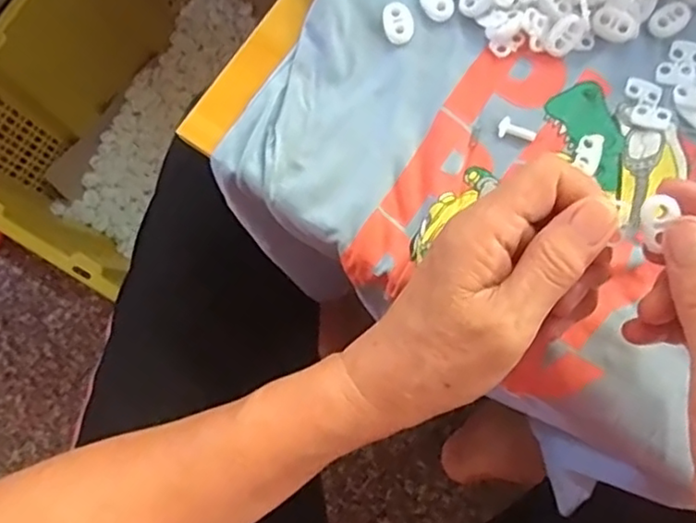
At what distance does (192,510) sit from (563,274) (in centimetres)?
18.1

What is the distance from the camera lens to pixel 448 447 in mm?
765

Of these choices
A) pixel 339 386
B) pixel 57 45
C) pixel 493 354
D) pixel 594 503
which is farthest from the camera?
pixel 57 45

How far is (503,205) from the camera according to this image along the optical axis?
249mm

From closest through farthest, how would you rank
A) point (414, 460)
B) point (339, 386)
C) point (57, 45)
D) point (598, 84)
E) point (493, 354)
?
1. point (493, 354)
2. point (339, 386)
3. point (598, 84)
4. point (57, 45)
5. point (414, 460)

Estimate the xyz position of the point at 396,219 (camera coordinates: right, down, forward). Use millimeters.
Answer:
(25, -21, 322)

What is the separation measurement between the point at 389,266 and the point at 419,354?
7.7cm

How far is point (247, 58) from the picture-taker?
0.34m

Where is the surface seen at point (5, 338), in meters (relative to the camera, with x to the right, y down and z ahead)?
(-0.454, 0.102, 0.860)

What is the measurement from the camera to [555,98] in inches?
13.00

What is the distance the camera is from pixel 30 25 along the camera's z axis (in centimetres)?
69.1

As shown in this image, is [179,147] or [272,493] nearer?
[272,493]

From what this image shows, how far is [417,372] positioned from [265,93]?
17.1cm

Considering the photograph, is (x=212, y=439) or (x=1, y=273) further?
(x=1, y=273)

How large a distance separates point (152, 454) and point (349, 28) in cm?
23.4

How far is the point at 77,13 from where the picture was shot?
0.75 meters

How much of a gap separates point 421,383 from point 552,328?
0.07 meters

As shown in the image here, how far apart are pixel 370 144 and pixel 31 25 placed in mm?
544

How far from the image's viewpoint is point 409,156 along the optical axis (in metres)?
0.33

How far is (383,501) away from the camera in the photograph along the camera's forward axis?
0.81m

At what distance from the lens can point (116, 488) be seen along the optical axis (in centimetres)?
27.3

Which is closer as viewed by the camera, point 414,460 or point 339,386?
point 339,386

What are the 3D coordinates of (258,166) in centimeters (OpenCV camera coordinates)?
(-4.6, -4.9, 33.0)
